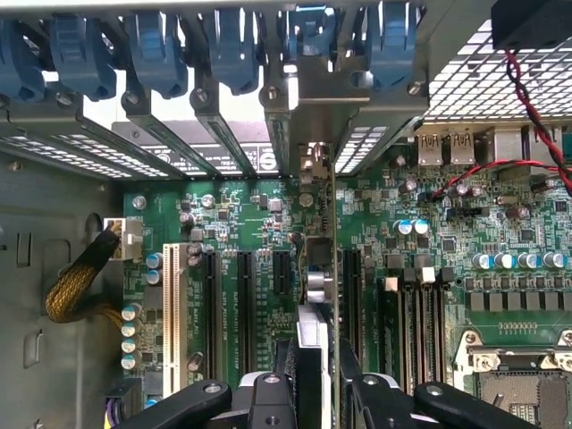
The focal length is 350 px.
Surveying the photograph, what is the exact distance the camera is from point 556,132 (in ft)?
0.58

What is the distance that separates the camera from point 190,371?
0.20m

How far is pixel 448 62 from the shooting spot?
0.11m

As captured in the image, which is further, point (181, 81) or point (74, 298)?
point (74, 298)

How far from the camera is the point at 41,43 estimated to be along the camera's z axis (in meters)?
0.09

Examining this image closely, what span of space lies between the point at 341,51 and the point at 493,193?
0.508 feet

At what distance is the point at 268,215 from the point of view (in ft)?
0.69

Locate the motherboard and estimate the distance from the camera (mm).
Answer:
[232,214], 211 mm

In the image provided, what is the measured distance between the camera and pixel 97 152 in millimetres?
142

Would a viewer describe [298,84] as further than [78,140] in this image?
No

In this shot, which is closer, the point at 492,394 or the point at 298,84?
the point at 298,84

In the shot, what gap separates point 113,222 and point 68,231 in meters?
0.02

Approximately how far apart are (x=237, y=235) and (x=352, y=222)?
6.9 cm

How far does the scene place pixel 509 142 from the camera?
18.0 centimetres

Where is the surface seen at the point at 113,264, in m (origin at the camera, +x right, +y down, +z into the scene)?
(-0.100, 0.027, 0.205)

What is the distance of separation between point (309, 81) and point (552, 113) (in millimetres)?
136

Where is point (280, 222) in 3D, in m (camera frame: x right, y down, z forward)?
(-0.003, 0.002, 0.209)

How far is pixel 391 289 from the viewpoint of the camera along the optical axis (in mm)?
186

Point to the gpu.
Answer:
[317, 267]
